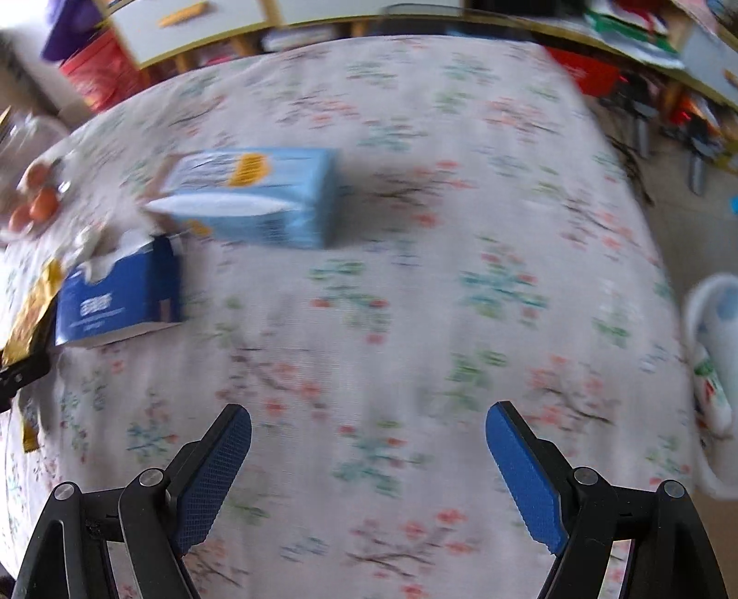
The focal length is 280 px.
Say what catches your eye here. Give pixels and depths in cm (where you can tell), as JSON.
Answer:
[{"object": "white bin", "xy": [713, 350]}, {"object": "white bottle", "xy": [713, 392]}, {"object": "floral tablecloth", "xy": [415, 300], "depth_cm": 15.9}]

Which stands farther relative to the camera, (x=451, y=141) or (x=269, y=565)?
(x=451, y=141)

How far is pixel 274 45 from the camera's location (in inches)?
20.28

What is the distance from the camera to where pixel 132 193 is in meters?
0.201

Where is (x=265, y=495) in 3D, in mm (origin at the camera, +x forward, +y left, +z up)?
(135, 51, -91)

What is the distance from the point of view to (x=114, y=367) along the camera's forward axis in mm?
159

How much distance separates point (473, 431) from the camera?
13.8 centimetres

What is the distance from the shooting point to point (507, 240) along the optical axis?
0.535ft

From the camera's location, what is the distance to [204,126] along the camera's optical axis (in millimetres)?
212

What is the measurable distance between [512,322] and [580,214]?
8.9 cm

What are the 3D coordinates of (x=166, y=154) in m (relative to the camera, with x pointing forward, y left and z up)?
(0.208, 0.170, 0.131)

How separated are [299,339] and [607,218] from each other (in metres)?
0.201

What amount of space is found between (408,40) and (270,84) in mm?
133

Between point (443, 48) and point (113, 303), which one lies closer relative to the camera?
point (113, 303)

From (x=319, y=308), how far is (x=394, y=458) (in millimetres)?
82

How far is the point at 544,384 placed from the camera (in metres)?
0.140

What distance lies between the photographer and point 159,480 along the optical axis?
0.218 feet
